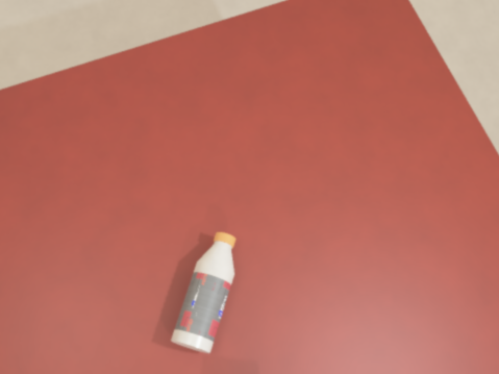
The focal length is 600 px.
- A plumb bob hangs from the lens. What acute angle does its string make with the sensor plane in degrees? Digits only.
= 70
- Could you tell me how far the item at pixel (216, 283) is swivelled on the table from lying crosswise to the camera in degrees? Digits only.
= 73
